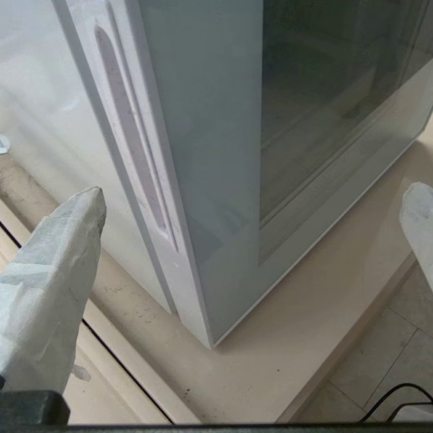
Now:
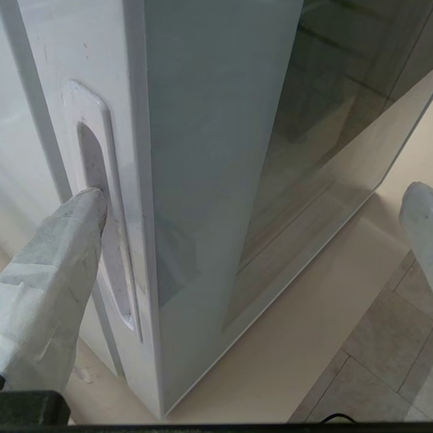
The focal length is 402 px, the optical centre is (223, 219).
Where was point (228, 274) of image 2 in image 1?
[251, 194]
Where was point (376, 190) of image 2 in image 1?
[418, 138]
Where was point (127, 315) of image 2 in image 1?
[163, 227]
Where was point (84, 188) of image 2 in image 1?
[112, 101]
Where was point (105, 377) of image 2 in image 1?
[161, 316]
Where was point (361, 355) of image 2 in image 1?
[430, 327]
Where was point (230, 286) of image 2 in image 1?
[257, 210]
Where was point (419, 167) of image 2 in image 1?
out of view
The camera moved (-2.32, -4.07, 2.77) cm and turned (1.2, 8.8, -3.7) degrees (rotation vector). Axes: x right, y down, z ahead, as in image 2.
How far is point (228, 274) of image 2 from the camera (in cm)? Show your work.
Same point in image 1: (251, 194)
Lens distortion: small
Without the rotation = (251, 194) rotated by (-1.2, -8.8, 3.7) degrees = (190, 202)
Shift in y = 202 - 274 = -72 px
Pixels from centre = 202 - 219 = -17 px
Depth = (focal length * move down - pixels from centre * move ahead) / shift = (402 * (-4.07) - (-17) * 2.77) / (-72) = (-1636.14 - (-47.09)) / (-72) = -1589.05 / (-72) = 22.1 cm
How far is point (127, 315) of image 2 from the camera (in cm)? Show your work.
Same point in image 1: (163, 227)
Lens distortion: small
Without the rotation = (163, 227) rotated by (-1.2, -8.8, 3.7) degrees = (97, 230)
Shift in y = 230 - 315 = -85 px
Pixels from centre = 230 - 219 = 11 px
Depth = (focal length * move down - pixels from centre * move ahead) / shift = (402 * (-4.07) - 11 * 2.77) / (-85) = (-1636.14 - 30.47) / (-85) = -1666.61 / (-85) = 19.6 cm
